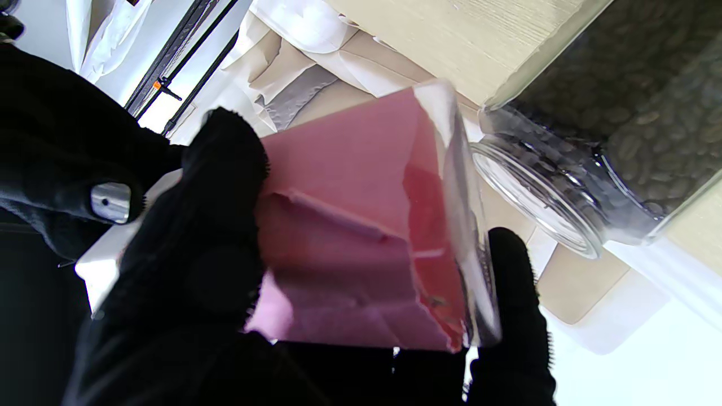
need distance point (704,192) to the coffee jar at (639,113)
Tell me briefly. Somewhere around 4.5 centimetres.
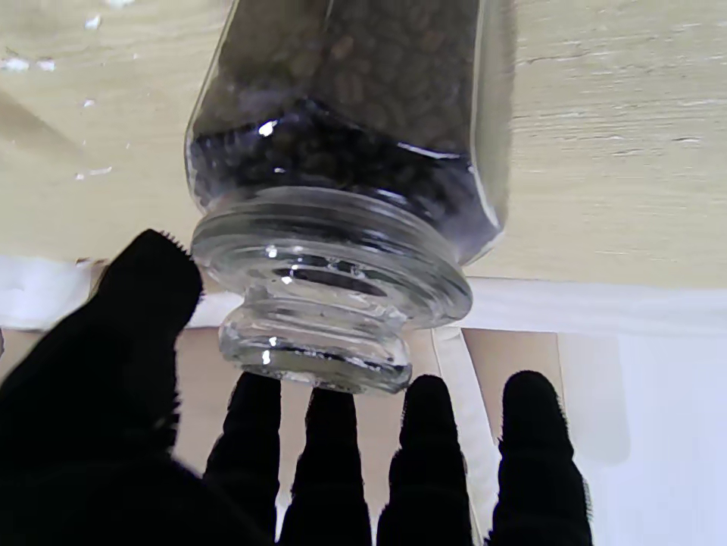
need distance the lid knob at (315,344) to point (195,442)
Tell me briefly. Somewhere around 44.0 centimetres.
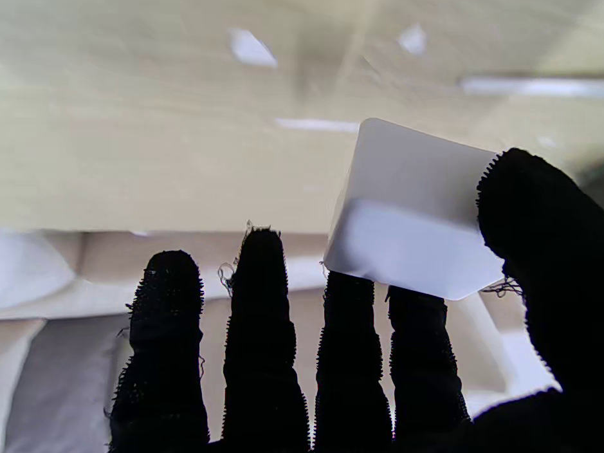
need distance point (137,227) to point (288,13)
Tell me briefly. Somewhere around 47.6 centimetres.
